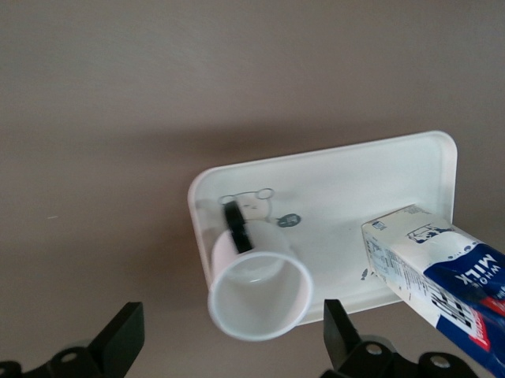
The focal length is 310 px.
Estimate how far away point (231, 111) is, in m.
0.308
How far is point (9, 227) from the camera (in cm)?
30.8
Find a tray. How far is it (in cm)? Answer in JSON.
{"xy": [319, 194], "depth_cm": 34.7}
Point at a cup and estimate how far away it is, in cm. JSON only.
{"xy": [262, 287], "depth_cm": 36.7}
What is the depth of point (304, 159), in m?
0.332
